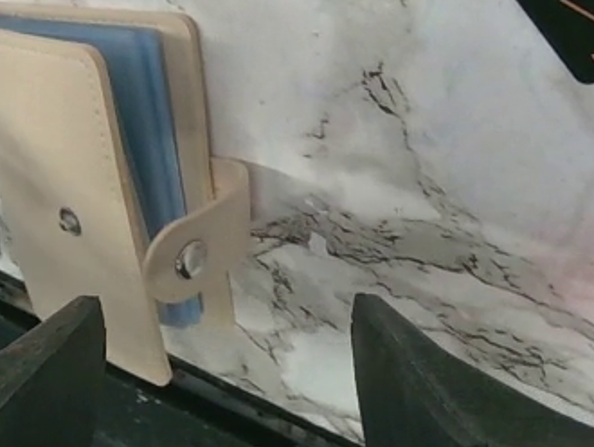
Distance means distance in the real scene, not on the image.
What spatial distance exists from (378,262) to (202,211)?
0.174 ft

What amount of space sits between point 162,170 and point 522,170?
9.2cm

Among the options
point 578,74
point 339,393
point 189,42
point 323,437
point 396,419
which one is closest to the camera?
point 396,419

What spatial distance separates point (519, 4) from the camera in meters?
0.143

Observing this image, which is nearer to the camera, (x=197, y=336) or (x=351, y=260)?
(x=351, y=260)

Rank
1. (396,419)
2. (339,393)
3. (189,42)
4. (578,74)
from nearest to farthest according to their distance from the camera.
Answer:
1. (396,419)
2. (578,74)
3. (189,42)
4. (339,393)

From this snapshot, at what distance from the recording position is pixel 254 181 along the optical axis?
0.197 meters

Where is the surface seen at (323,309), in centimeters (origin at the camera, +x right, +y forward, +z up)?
(0.7, 21.0, -2.5)

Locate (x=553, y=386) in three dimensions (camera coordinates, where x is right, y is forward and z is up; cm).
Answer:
(6.7, 19.0, -4.3)

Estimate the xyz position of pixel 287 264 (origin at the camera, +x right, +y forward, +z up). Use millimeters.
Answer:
(-3, 207, -12)

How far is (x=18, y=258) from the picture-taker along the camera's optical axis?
22.9 centimetres

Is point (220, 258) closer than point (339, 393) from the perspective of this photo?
Yes

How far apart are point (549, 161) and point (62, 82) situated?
0.115 m

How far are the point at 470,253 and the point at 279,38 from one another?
71 mm

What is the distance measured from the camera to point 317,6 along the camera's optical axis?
0.162 metres

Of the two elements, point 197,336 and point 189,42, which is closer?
point 189,42

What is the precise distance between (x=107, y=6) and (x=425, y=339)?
0.127 meters

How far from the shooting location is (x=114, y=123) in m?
0.166

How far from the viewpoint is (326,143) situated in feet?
0.590

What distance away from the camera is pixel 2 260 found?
271 millimetres

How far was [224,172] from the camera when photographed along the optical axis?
196 mm

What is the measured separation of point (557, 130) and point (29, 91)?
12.8 cm

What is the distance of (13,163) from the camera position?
201 mm
